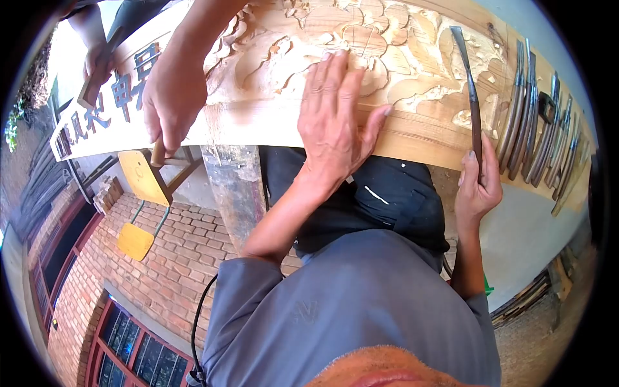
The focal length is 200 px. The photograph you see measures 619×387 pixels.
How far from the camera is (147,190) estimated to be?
33.85 inches

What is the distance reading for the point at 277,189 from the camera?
1.460ft

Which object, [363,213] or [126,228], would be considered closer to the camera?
[363,213]

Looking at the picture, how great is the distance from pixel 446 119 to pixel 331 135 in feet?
0.612

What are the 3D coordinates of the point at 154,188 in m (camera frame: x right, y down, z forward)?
(-0.769, -0.057, 0.822)

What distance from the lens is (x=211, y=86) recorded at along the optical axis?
26.8 cm

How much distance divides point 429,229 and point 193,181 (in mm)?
1471

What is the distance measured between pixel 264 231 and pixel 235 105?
8.85 inches

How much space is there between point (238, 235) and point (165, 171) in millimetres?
1179

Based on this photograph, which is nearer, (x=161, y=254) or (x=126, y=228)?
(x=126, y=228)

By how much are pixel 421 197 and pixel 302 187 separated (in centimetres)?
22.6

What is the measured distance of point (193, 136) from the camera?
33.0 cm

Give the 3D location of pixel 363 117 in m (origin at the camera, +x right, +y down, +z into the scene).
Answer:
(0.081, -0.109, 0.238)

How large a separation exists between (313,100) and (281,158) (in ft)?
0.639

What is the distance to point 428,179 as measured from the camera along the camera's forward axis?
0.327 meters

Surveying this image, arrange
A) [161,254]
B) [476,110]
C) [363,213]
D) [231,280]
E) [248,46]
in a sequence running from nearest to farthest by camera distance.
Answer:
[476,110]
[248,46]
[231,280]
[363,213]
[161,254]

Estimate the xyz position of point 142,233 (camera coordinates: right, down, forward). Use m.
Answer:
(-0.849, 0.179, 0.788)

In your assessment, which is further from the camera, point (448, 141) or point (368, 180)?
point (368, 180)

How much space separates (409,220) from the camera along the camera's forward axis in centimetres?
33.4

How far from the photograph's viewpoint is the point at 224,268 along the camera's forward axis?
1.019 ft

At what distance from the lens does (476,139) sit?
18.5cm

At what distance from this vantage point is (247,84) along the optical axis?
26.0cm

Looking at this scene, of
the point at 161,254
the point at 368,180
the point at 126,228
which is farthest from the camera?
the point at 161,254
